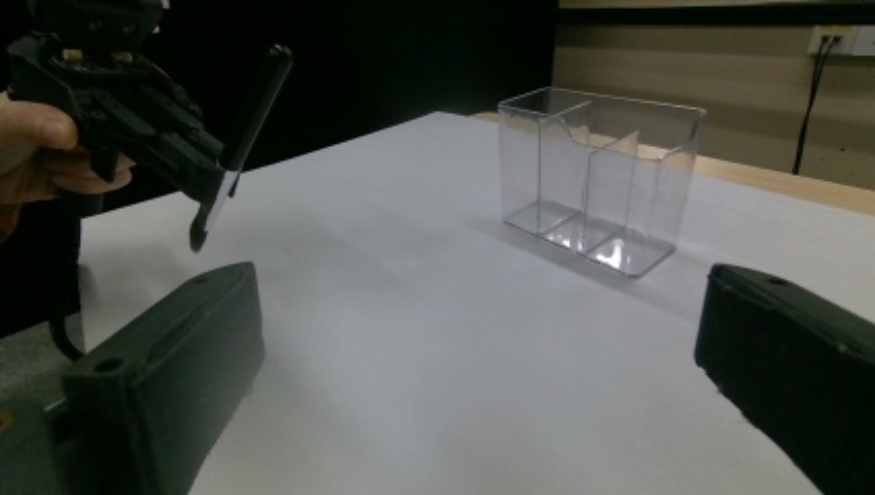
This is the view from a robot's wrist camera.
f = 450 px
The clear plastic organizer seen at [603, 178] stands 97 millimetres high.
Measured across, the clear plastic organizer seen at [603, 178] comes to 133 millimetres.
